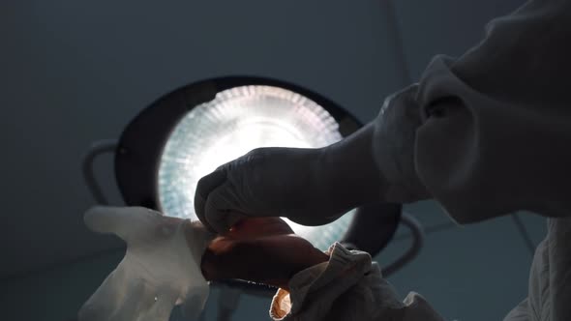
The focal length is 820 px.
Q: What size is the lamp's circular housing along its longest edge (feet)? Just the number.
A: 1.9
Q: Please compute the straight-line distance between the lamp's circular housing seen at (227, 137) and the light's metal handle seen at (90, 170). In feet, please. Just the number.
A: 1.2
Q: Estimate depth: the light's metal handle seen at (90, 170). In feet, please. Just the number.
A: 6.0
Q: What depth does the camera see the lamp's circular housing at (feet)? Just the number.
A: 5.6
